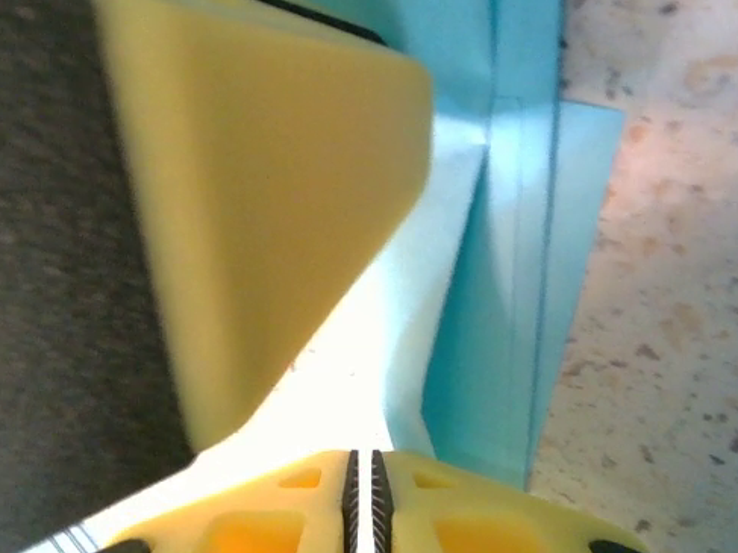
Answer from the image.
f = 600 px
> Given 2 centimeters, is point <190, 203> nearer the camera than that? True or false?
false
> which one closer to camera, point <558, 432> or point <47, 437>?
point <47, 437>
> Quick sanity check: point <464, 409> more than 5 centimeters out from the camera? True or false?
true
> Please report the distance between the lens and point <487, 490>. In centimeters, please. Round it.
roughly 8 centimeters
